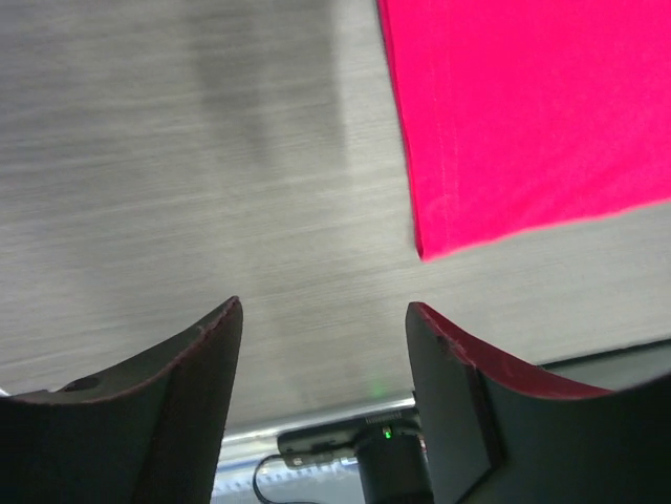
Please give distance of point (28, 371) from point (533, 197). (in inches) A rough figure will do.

In the real scene, point (28, 371) and point (533, 197) are separated by 13 inches, point to point.

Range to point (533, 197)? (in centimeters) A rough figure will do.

Point (533, 197) appears at a camera distance of 22 centimeters.

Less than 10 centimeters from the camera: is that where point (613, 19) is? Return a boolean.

False

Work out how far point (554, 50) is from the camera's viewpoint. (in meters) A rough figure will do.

In camera coordinates, point (554, 50) has a depth of 0.17 meters.

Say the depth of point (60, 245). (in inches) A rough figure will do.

Point (60, 245) is at a depth of 8 inches.

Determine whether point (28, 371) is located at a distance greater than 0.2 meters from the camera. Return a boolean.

True

